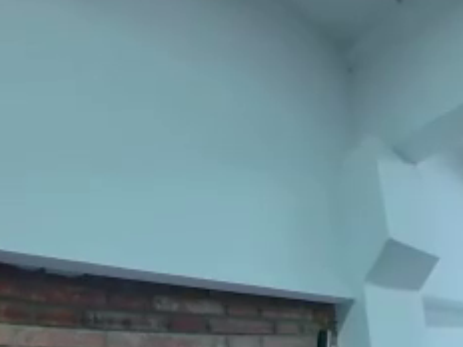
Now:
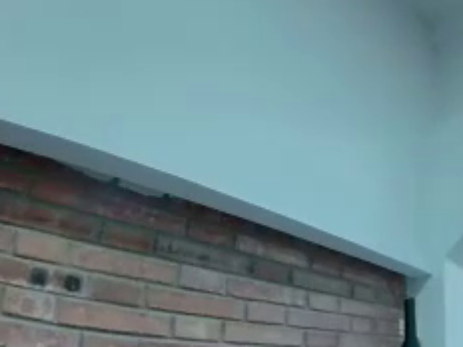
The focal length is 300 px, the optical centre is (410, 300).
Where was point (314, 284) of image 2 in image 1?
[233, 327]
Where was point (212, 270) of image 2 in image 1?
[134, 331]
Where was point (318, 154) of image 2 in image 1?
[215, 210]
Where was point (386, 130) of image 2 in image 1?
[290, 168]
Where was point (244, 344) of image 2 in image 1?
out of view
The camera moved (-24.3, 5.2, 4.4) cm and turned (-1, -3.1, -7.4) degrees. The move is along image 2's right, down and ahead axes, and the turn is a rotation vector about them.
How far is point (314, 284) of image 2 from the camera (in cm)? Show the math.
In image 1: (233, 327)
Lens distortion: too large to triangulate
Depth by eye ~ 88.2 cm
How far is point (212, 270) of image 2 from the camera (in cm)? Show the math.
In image 1: (134, 331)
Lens distortion: too large to triangulate
Depth by eye ~ 63.9 cm
